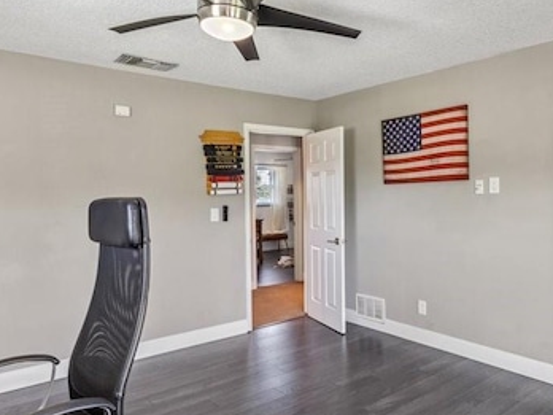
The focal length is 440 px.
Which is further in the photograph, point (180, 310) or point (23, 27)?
point (180, 310)

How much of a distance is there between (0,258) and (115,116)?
1.43 m

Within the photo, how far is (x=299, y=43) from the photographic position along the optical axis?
10.7ft

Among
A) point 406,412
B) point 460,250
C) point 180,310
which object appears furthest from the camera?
point 180,310

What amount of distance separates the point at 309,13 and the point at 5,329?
10.7 ft

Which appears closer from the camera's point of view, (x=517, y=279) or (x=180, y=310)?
(x=517, y=279)

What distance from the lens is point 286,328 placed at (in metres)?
4.88

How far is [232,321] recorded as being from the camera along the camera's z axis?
15.5 feet

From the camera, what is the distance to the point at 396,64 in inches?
148

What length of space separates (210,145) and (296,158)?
110 inches

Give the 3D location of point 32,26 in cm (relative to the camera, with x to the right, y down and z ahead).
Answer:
(-160, -121, 313)

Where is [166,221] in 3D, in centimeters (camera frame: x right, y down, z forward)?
(-101, 13, 434)

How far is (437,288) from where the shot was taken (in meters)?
3.96

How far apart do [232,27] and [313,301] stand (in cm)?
365

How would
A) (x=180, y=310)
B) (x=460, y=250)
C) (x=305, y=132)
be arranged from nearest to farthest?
1. (x=460, y=250)
2. (x=180, y=310)
3. (x=305, y=132)

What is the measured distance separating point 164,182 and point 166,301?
112cm

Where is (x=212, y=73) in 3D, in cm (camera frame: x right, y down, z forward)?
(-58, -125, 418)

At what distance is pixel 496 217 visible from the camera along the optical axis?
344 cm

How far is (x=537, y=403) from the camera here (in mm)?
2864

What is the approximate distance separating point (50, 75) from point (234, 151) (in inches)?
67.1

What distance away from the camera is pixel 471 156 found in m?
3.63

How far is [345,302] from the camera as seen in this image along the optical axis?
490 centimetres

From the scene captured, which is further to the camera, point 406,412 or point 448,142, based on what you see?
point 448,142
